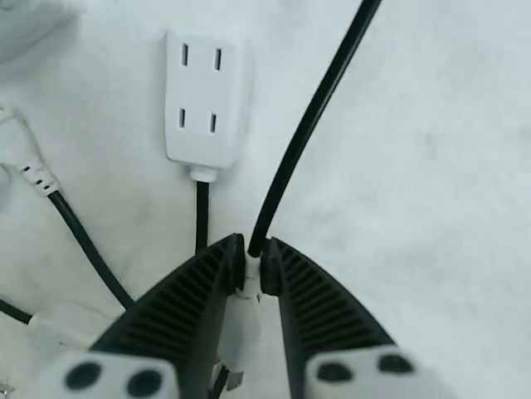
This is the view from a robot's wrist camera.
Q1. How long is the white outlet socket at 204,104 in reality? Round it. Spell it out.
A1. two inches

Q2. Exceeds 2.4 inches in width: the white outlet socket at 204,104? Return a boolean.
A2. false

